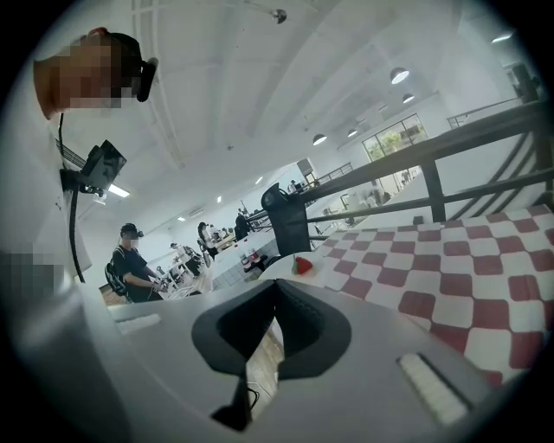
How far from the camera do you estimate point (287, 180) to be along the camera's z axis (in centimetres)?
533.7

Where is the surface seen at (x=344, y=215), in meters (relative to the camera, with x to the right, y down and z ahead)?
(0.451, -0.021, 0.827)

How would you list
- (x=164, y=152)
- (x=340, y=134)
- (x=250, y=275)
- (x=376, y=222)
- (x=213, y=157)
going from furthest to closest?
(x=340, y=134)
(x=213, y=157)
(x=164, y=152)
(x=250, y=275)
(x=376, y=222)

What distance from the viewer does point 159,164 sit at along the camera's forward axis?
2.941m

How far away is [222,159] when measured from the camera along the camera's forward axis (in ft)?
13.241

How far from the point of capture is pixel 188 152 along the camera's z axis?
10.678 ft

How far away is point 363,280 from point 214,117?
160.01 inches

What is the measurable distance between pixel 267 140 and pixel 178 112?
3006mm

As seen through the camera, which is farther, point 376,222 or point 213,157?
point 213,157

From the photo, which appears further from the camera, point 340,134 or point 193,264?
point 340,134

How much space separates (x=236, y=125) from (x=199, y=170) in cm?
190.3

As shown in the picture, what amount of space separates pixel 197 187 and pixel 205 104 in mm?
2702

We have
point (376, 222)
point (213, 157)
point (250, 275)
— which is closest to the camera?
point (376, 222)

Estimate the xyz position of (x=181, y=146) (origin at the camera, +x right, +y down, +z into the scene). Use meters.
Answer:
(-2.630, -1.993, 2.876)

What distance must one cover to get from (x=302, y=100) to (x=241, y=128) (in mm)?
2159

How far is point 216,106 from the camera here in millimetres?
2390

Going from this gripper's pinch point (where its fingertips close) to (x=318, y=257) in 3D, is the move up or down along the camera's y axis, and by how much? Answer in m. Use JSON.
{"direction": "down", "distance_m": 0.031}

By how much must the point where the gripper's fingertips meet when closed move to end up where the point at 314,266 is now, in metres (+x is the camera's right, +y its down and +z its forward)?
(0.084, 0.044, 0.149)

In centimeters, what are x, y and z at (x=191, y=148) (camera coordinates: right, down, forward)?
(-250.1, -207.5, 319.0)

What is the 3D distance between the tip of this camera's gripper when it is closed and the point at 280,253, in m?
1.190

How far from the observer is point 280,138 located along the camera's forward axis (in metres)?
4.473

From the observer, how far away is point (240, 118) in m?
3.155

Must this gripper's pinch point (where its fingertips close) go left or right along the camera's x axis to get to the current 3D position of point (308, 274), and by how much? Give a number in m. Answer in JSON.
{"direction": "right", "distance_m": 0.069}

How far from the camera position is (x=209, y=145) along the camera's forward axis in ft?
11.642

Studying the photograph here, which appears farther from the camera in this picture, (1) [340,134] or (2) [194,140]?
(1) [340,134]

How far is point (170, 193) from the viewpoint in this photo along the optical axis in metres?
3.757

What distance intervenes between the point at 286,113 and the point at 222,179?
3145 millimetres
